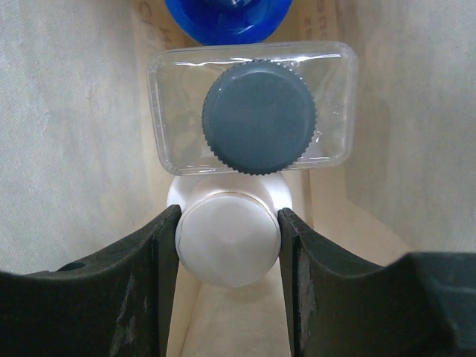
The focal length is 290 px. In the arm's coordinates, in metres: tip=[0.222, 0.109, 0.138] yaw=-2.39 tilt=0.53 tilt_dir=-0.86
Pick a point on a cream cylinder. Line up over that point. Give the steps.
Cream cylinder: pixel (229, 223)
Spot straight below the gripper: (237, 209)
Gap right in the picture ≈ -0.003 m
Gap up in the picture ≈ 0.006 m (measured parallel to the ground, though from here the point appears below the landing spot)
Picture right, in the arm's axes = (cos(yaw), sin(yaw)) = (cos(-2.39), sin(-2.39)) = (-0.731, -0.683)
Picture up, in the arm's axes = (-sin(yaw), cos(yaw)) = (0.683, -0.731)
Move = gap right × picture right + gap up × picture up = -0.003 × (-0.731, -0.683) + 0.006 × (0.683, -0.731) = (0.006, -0.002) m
Target = tip + move = (0.222, 0.109) + (0.006, -0.002) = (0.228, 0.107) m
Length of the move = √(0.006² + (-0.002)²) = 0.006 m
Lined up before moving (within 0.02 m)? 0.006 < 0.02, so yes
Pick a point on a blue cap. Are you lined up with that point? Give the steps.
Blue cap: pixel (227, 15)
Spot straight below the gripper: (237, 209)
Gap right in the picture ≈ -0.004 m
Gap up in the picture ≈ 0.086 m
Picture right, in the arm's axes = (cos(yaw), sin(yaw)) = (cos(-2.39), sin(-2.39)) = (-0.731, -0.683)
Picture up, in the arm's axes = (-sin(yaw), cos(yaw)) = (0.683, -0.731)
Move = gap right × picture right + gap up × picture up = -0.004 × (-0.731, -0.683) + 0.086 × (0.683, -0.731) = (0.062, -0.060) m
Target = tip + move = (0.222, 0.109) + (0.062, -0.060) = (0.284, 0.049) m
Length of the move = √(0.062² + (-0.060)²) = 0.086 m
Lined up (within 0.02 m)? 0.086 ≥ 0.02, so no
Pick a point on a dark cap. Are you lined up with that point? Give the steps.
Dark cap: pixel (253, 111)
Spot straight below the gripper: (237, 209)
Gap right in the picture ≈ 0.005 m
Gap up in the picture ≈ 0.055 m
Picture right, in the arm's axes = (cos(yaw), sin(yaw)) = (cos(-2.39), sin(-2.39)) = (-0.731, -0.683)
Picture up, in the arm's axes = (-sin(yaw), cos(yaw)) = (0.683, -0.731)
Move = gap right × picture right + gap up × picture up = 0.005 × (-0.731, -0.683) + 0.055 × (0.683, -0.731) = (0.034, -0.044) m
Target = tip + move = (0.222, 0.109) + (0.034, -0.044) = (0.256, 0.065) m
Length of the move = √(0.034² + (-0.044)²) = 0.056 m
Lined up (within 0.02 m)? 0.056 ≥ 0.02, so no
